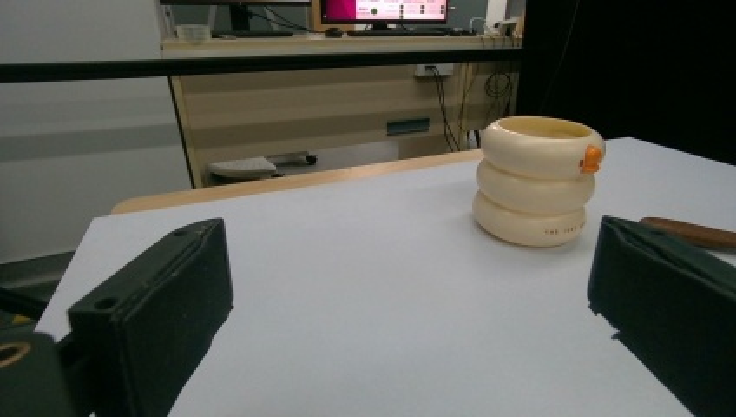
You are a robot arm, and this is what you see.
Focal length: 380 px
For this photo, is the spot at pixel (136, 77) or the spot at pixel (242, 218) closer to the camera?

spot at pixel (242, 218)

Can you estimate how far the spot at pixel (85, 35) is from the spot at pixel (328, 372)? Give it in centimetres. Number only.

137.7

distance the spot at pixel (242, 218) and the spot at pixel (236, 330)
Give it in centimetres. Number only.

16.7

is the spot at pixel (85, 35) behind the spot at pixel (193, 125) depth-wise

no

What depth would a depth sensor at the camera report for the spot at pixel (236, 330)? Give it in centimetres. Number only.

24.8

